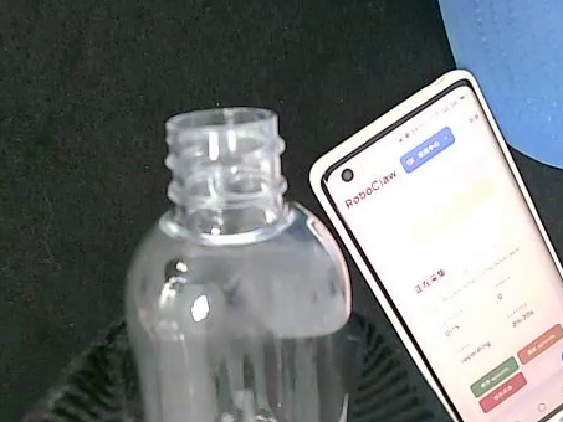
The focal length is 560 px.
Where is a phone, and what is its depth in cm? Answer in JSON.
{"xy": [460, 266], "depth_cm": 23.3}
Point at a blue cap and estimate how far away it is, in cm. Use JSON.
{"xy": [559, 53], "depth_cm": 20.8}
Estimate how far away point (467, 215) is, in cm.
22.9
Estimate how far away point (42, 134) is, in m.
0.196
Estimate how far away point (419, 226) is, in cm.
22.6
